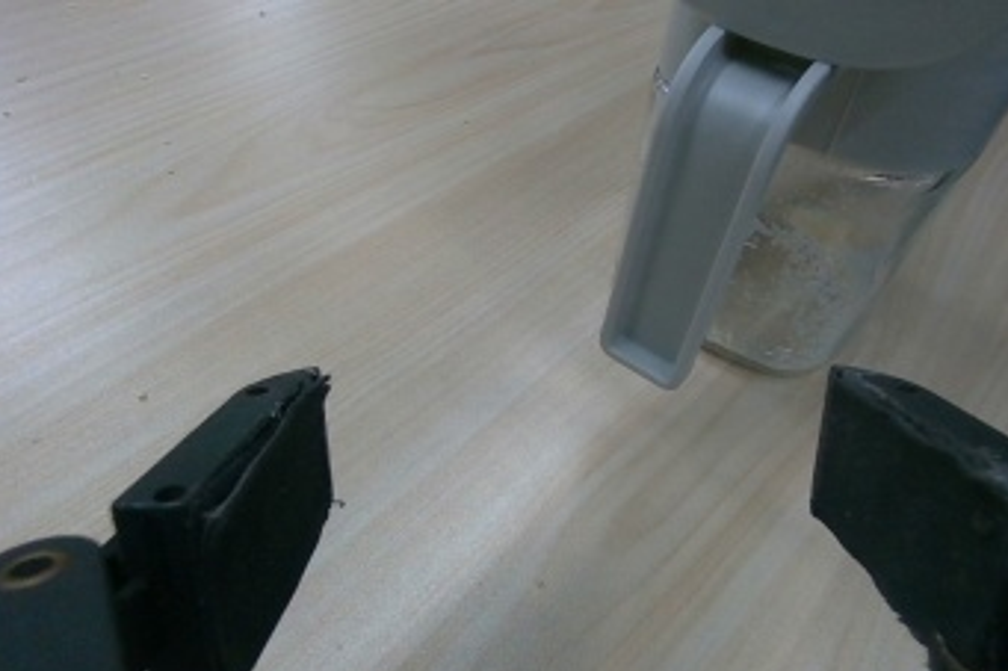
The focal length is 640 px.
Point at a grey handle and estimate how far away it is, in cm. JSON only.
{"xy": [743, 93], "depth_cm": 11.2}
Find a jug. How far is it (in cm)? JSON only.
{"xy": [743, 232], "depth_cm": 12.0}
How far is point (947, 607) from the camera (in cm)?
7.1
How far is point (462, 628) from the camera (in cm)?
13.1
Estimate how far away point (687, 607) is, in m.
0.14
